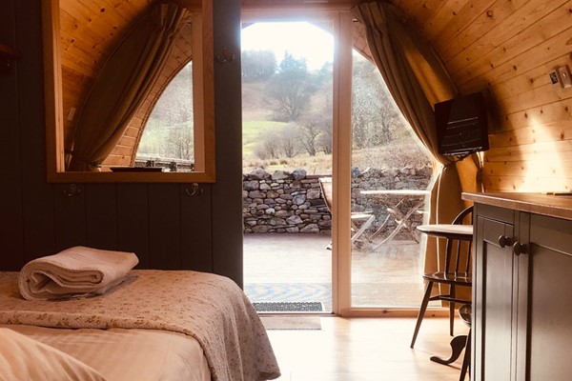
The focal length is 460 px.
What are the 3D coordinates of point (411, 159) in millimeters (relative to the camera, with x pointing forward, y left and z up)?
(3588, -976, 241)

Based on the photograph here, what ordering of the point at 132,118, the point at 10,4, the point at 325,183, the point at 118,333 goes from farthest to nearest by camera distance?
1. the point at 325,183
2. the point at 132,118
3. the point at 10,4
4. the point at 118,333

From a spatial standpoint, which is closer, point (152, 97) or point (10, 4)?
point (10, 4)

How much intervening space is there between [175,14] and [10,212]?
179 cm

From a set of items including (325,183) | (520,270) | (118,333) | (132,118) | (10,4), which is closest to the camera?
(118,333)

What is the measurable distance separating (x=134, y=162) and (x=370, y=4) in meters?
2.04

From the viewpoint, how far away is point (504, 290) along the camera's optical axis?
1565 mm

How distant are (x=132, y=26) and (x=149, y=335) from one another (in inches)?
111

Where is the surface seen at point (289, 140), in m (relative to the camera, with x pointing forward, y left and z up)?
(5.35, -0.04, 0.58)

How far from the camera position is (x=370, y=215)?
3.61 meters

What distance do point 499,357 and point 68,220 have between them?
1.89 m

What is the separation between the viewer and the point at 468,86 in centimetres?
328

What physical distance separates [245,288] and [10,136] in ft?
9.09

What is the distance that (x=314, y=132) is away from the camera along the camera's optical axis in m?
4.48

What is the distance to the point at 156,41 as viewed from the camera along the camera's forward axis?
3270 mm

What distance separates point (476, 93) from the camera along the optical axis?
294 cm

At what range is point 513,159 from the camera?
2.88 m

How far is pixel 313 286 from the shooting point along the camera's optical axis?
179 inches

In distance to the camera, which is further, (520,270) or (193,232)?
(193,232)

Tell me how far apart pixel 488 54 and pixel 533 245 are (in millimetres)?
1788

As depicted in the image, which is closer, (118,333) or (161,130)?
(118,333)

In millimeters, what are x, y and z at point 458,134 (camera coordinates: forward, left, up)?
(3123, -1166, 378)

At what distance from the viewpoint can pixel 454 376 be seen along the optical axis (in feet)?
8.27
